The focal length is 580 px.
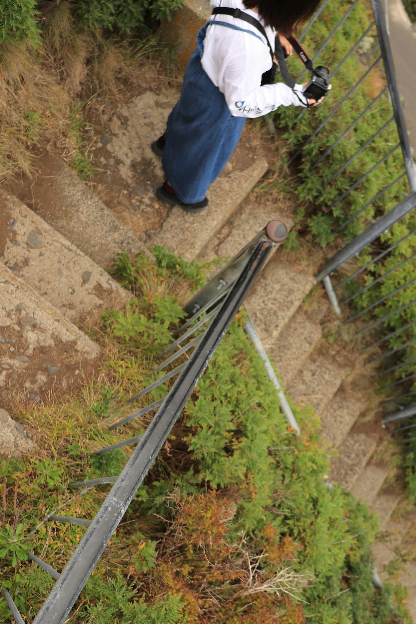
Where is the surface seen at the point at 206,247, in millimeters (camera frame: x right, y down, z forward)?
(-10, -445, 4034)

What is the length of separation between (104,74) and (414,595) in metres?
5.18

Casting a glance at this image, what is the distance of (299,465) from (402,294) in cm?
181

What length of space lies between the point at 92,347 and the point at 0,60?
5.31 ft

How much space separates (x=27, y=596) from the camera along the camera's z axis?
2153mm

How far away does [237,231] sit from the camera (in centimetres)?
418

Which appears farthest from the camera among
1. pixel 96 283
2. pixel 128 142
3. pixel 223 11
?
pixel 128 142

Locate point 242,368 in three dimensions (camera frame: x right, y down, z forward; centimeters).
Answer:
(19, 32, 319)

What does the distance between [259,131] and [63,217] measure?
1.71 m

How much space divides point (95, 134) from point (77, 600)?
2.78 meters

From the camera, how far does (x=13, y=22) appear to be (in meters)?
2.81

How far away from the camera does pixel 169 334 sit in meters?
3.00

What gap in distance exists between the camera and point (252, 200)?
169 inches

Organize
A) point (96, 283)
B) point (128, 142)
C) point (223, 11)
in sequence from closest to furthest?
point (223, 11), point (96, 283), point (128, 142)

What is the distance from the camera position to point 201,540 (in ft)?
8.65

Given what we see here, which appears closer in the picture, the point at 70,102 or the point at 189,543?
the point at 189,543

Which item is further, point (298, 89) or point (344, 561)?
point (344, 561)

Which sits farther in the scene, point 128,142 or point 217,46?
point 128,142

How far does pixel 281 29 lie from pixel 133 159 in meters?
1.60

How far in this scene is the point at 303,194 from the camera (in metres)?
4.35

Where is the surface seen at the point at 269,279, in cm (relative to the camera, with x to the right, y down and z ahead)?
(46, -24, 433)

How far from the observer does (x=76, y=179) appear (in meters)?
3.48

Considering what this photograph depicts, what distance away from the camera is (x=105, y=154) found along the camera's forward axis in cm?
379
